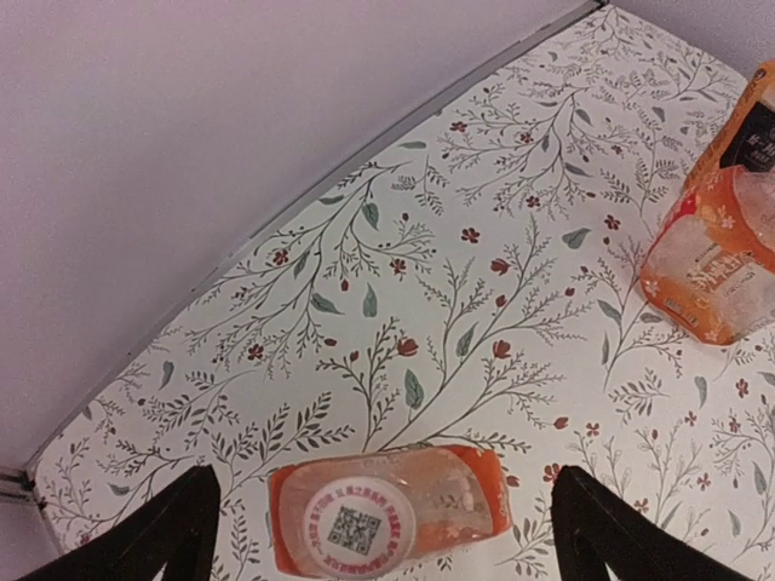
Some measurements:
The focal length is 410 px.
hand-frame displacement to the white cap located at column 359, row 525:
left 0.7 centimeters / down 0.9 centimeters / back 0.4 centimeters
